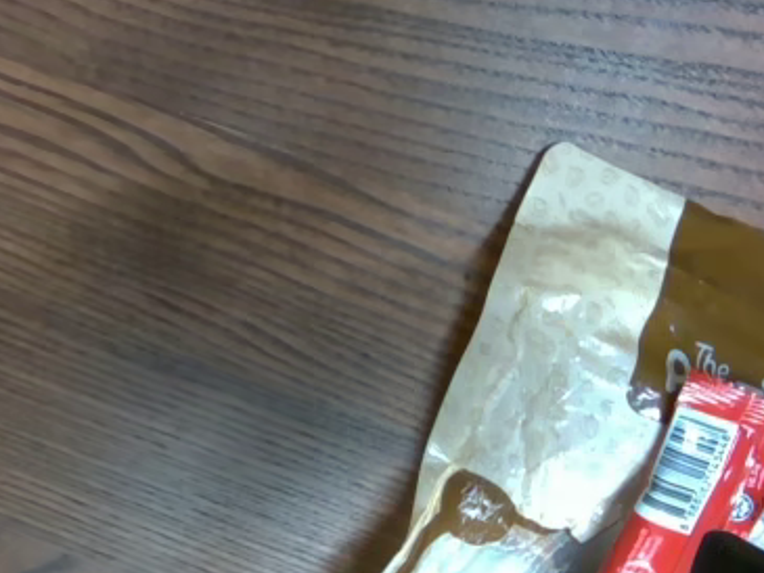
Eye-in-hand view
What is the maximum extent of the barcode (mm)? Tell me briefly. 32 millimeters end to end.
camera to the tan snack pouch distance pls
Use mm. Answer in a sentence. The depth is 194 millimeters.
